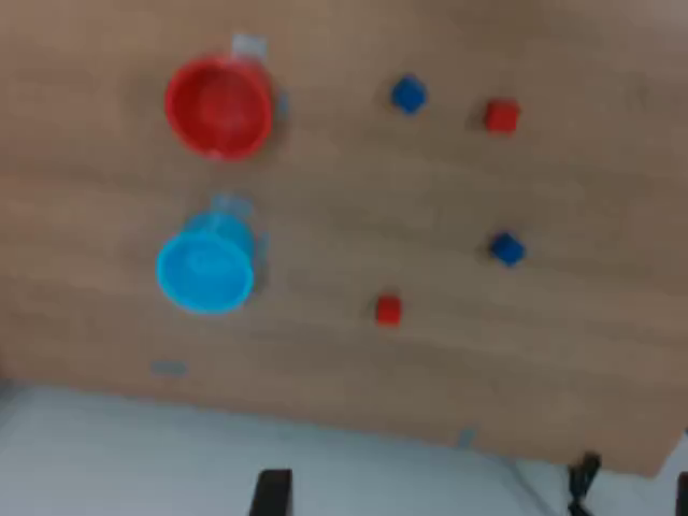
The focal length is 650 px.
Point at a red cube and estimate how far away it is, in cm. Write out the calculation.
Pixel: (502, 113)
Edges: (485, 117), (518, 117)
Size in the image = 518 - 485 = 33 px
True size ~ 3.1 cm
Depth = focal length * true size / size in the image = 650 * 3.1 / 33 = 61.1 cm
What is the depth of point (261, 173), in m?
0.699
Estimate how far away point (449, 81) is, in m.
0.645
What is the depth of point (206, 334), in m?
0.814
